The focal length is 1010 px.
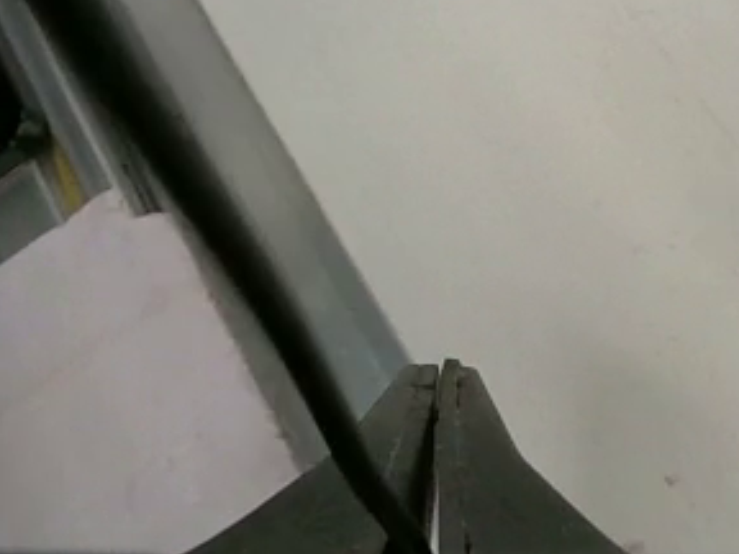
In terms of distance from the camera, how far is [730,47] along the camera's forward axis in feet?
0.78

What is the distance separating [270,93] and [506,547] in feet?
0.69

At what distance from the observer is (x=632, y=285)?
0.23 meters

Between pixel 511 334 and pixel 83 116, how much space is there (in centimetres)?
14.2

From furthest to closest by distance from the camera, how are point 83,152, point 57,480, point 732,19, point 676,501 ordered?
point 83,152, point 57,480, point 732,19, point 676,501

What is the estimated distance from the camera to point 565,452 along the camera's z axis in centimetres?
22.9

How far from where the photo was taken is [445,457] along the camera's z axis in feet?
0.35

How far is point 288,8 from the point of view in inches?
11.05

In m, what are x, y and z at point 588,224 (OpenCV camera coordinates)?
(0.053, -0.013, 0.239)

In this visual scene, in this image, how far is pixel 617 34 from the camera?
9.76 inches

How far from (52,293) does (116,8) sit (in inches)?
3.38

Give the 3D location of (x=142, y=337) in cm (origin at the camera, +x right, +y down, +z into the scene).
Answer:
(-5.9, 1.6, 27.1)

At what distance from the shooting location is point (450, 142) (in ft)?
0.84

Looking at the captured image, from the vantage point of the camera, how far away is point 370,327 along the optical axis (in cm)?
25.3

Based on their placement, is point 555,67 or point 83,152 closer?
point 555,67

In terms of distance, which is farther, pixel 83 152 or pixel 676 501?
pixel 83 152

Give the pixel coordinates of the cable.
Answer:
(121,88)

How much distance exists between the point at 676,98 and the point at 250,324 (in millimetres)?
122
